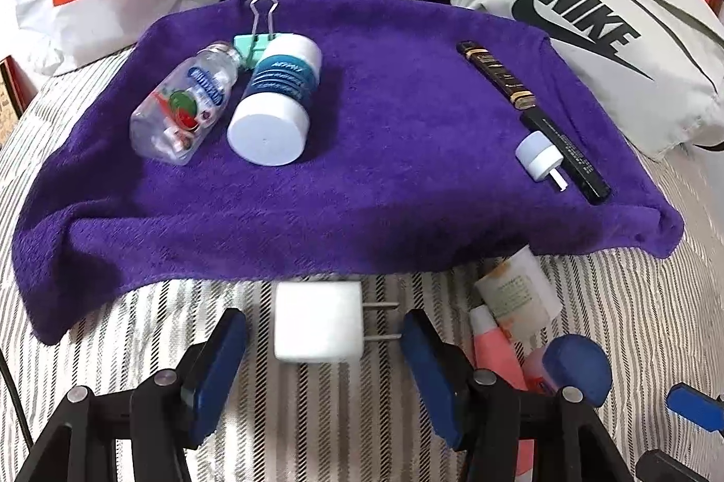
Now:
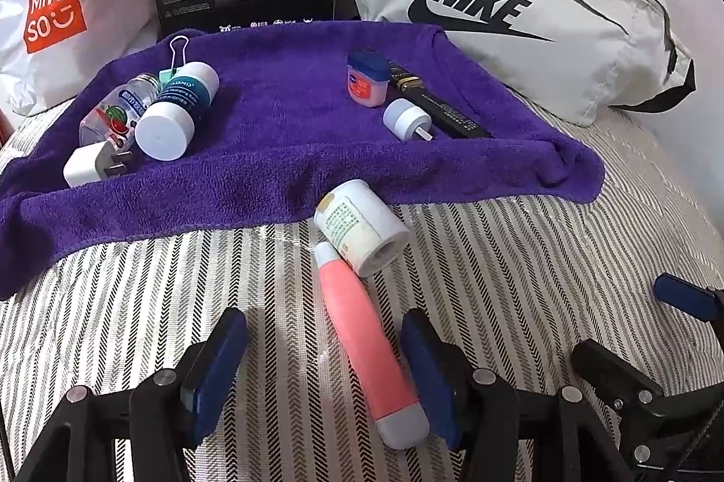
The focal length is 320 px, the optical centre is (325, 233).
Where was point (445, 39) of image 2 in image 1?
[552, 50]
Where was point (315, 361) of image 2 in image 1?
hidden
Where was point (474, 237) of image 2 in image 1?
[586, 291]
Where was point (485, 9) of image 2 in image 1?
[594, 28]
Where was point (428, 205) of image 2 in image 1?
[554, 256]
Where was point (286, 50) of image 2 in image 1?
[384, 28]
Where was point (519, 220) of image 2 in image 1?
[617, 274]
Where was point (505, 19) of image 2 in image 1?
[612, 44]
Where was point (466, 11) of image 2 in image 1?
[575, 24]
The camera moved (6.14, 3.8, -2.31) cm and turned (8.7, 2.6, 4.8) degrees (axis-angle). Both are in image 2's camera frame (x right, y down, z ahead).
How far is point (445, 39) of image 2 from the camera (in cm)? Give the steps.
Same point in image 1: (552, 50)
Lens distortion: too large to triangulate
Estimated depth ≈ 24.0 cm
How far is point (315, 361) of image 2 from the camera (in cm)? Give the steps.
Same point in image 1: hidden, so can't triangulate
Estimated depth ≈ 11.4 cm
